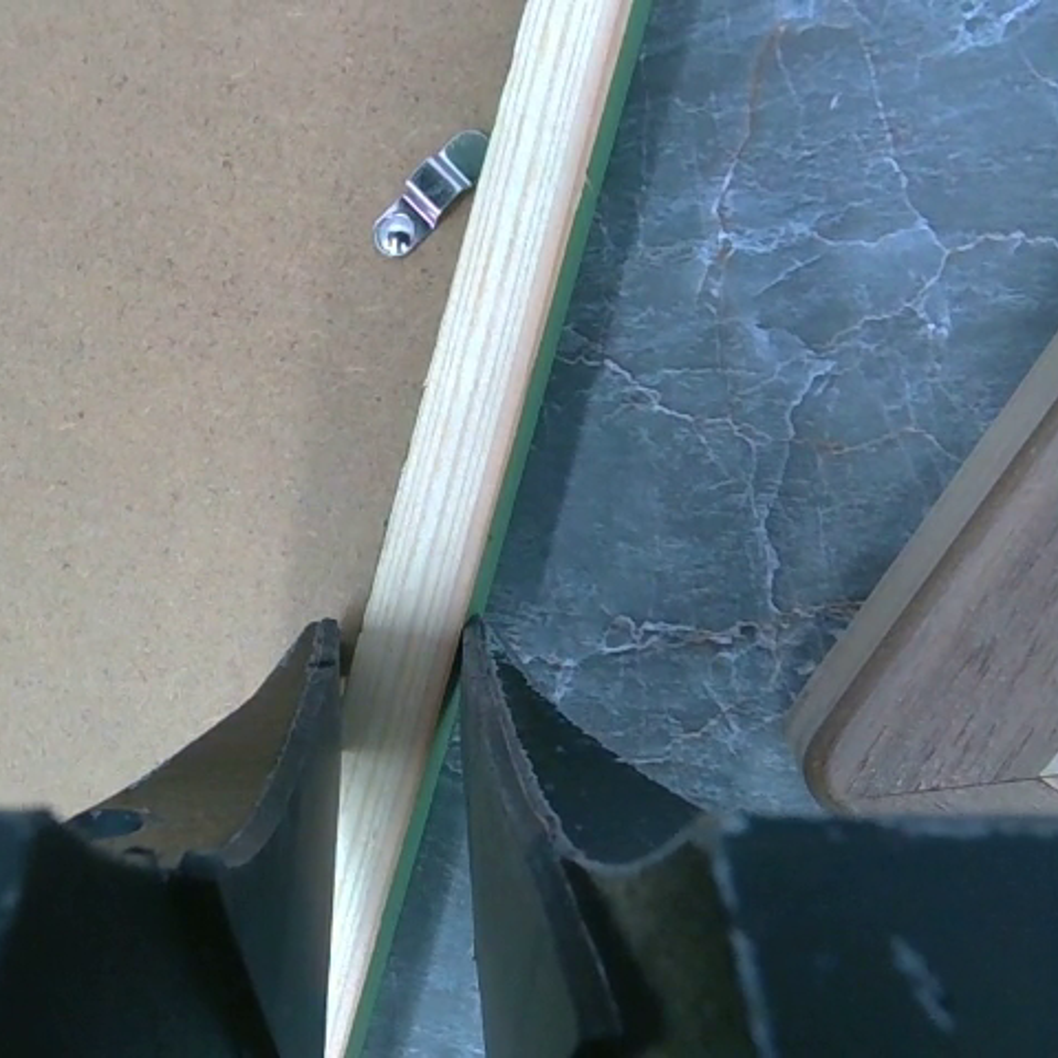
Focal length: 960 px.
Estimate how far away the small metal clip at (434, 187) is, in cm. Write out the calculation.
Real size ≈ 2.4 cm
Edge pixels: (377, 250), (483, 135)
Size in pixels = √((483 - 377)² + (250 - 135)²) = 156 px
Depth = focal length × real size / size in pixels = 960 × 2.4 / 156 = 14.8 cm
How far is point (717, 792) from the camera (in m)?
0.151
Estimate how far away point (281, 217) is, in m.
0.153
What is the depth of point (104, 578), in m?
0.164
